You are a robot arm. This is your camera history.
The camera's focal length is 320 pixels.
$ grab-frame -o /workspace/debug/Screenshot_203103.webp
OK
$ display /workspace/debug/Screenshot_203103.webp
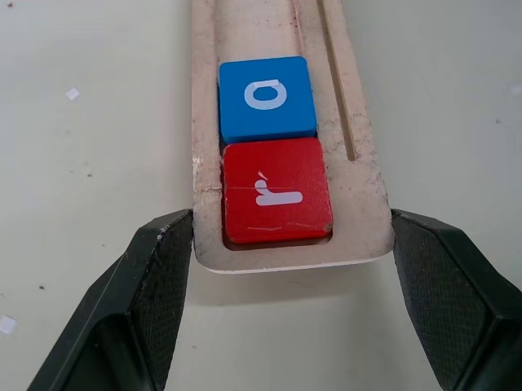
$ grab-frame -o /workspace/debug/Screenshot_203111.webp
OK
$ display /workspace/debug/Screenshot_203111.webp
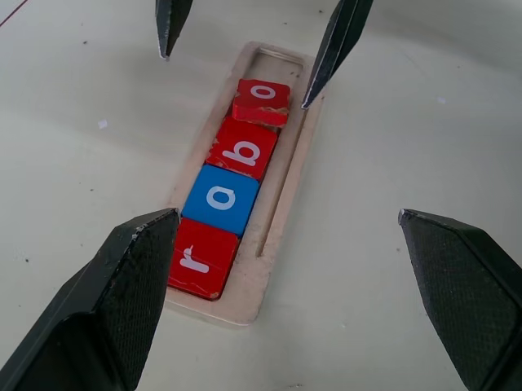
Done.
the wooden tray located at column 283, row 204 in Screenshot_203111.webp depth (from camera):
17 cm
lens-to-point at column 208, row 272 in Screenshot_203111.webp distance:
14 cm
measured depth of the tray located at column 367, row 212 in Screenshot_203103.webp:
9 cm
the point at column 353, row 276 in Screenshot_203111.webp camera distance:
16 cm
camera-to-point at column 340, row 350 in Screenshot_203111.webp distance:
14 cm
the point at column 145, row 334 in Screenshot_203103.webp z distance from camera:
6 cm
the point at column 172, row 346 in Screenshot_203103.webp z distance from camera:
8 cm
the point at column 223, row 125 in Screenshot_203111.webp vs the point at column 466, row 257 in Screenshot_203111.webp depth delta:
11 cm
